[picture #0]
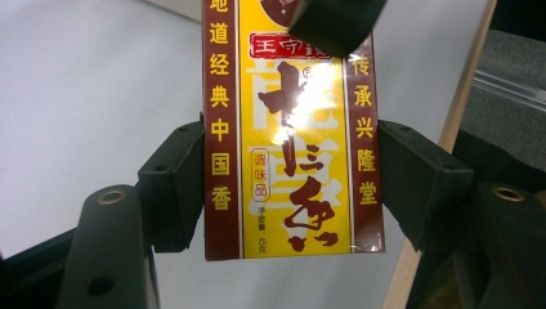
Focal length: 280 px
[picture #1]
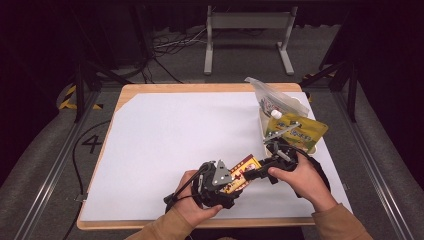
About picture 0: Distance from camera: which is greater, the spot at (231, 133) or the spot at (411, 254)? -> spot at (411, 254)
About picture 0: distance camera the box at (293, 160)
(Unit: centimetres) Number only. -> 8.3
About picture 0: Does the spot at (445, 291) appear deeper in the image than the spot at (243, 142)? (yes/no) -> yes
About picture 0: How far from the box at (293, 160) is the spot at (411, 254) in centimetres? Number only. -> 12.8
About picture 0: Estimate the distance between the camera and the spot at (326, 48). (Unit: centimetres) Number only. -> 8.5
